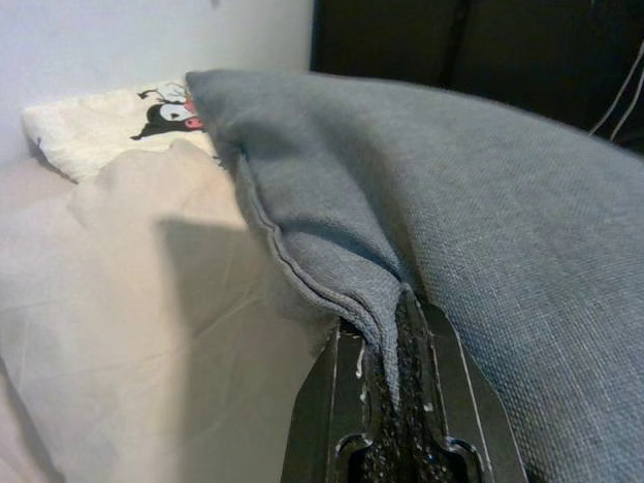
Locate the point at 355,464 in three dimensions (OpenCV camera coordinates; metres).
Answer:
(0.005, 0.035, 0.065)

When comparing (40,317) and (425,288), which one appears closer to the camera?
(425,288)

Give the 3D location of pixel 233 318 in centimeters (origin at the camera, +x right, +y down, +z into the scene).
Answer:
(-8.7, 7.7, 42.0)

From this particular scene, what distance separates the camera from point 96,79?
0.860 meters

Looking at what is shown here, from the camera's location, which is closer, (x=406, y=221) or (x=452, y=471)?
(x=452, y=471)

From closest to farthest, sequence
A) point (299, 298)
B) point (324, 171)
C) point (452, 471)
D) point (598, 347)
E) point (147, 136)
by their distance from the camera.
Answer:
point (452, 471)
point (598, 347)
point (299, 298)
point (324, 171)
point (147, 136)

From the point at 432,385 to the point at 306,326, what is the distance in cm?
3.8

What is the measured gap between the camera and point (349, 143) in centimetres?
15.0

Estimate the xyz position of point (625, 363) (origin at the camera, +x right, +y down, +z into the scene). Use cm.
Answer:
(6.1, 2.5, 8.4)

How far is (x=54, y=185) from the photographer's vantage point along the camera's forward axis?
2.521ft

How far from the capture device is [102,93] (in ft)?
2.901

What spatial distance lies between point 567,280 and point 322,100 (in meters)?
0.122

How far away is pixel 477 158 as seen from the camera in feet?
0.451

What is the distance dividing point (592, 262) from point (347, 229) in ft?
0.208

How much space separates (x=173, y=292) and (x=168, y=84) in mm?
735

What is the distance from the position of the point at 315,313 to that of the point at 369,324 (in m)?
0.018

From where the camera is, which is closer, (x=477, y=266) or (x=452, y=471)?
(x=452, y=471)

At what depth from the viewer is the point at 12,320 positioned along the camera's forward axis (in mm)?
436

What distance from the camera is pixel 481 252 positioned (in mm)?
105

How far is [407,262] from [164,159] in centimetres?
54.8

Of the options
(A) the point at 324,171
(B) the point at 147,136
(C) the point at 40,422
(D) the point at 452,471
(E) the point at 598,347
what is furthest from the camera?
(B) the point at 147,136

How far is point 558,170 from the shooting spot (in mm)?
134

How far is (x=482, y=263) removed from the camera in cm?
10.3
